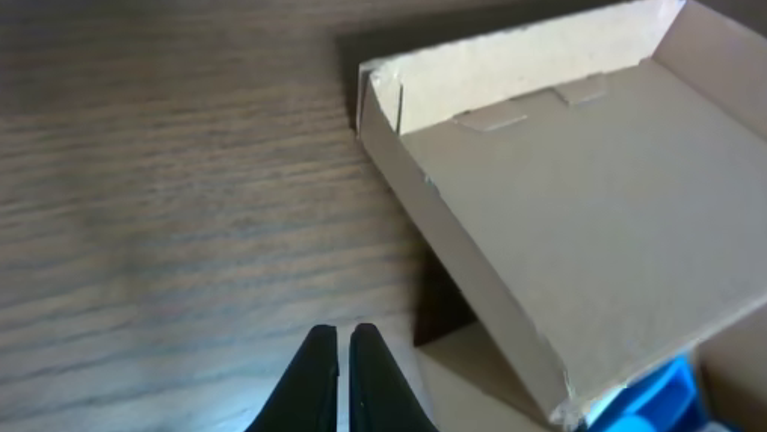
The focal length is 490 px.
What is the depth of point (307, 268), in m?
0.23
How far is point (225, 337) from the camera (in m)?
0.21
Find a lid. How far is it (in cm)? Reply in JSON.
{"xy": [609, 192], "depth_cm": 21.3}
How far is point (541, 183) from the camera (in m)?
0.21
